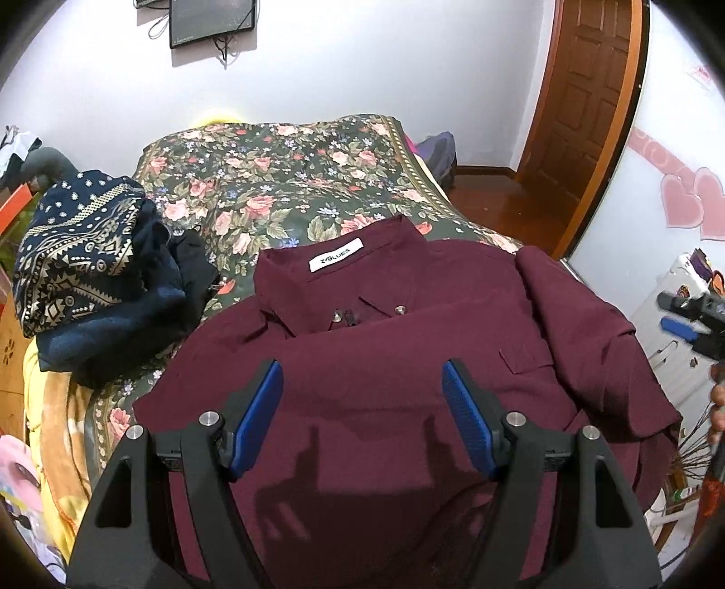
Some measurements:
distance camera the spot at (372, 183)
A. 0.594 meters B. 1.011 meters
A

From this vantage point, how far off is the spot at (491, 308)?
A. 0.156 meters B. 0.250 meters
B

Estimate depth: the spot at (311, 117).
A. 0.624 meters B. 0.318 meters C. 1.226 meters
C

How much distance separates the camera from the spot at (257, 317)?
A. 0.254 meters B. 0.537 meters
A

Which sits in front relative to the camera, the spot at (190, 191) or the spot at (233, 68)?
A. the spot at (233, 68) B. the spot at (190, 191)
B

